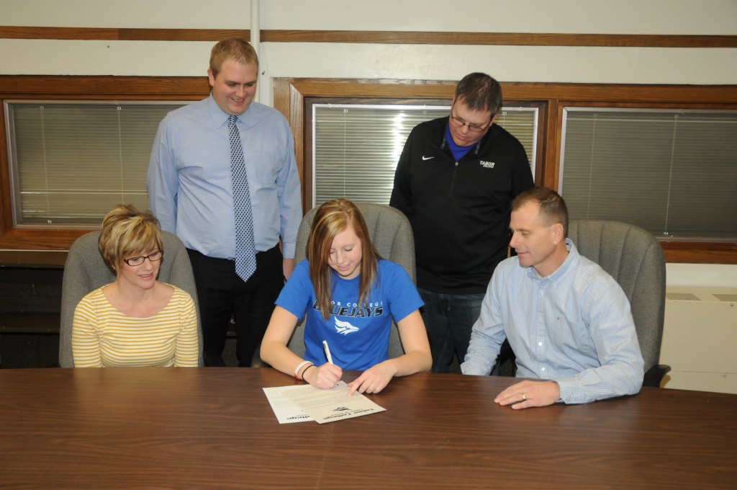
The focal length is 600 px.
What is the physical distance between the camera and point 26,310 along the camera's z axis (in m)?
3.29

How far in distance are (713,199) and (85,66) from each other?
3.50m

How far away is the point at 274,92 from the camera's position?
3195 mm

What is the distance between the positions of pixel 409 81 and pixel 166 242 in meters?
1.66

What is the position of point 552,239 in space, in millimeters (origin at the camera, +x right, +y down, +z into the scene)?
(569, -17, 1870)

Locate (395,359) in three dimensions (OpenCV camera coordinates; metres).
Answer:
(0.08, 0.32, 1.71)

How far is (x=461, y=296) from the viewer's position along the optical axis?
2.47 metres

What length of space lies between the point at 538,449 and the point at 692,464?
32 cm

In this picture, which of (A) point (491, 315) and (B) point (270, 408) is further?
(A) point (491, 315)

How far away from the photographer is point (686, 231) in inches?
135

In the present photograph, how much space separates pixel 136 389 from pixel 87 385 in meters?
0.14

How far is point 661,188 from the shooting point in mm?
3373

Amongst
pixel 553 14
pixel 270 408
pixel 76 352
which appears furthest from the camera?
pixel 553 14

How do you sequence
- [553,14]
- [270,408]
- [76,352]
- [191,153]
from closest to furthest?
[270,408]
[76,352]
[191,153]
[553,14]

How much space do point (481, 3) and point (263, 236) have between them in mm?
1665

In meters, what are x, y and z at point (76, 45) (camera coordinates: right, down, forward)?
(-1.52, -1.04, 3.15)

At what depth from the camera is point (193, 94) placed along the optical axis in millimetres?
3213

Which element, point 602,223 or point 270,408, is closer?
point 270,408

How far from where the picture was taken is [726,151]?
3.35 m

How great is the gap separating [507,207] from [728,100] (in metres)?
1.61

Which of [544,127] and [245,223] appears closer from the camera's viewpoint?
[245,223]

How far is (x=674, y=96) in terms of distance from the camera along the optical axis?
3.18m

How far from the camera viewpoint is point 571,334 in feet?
6.20
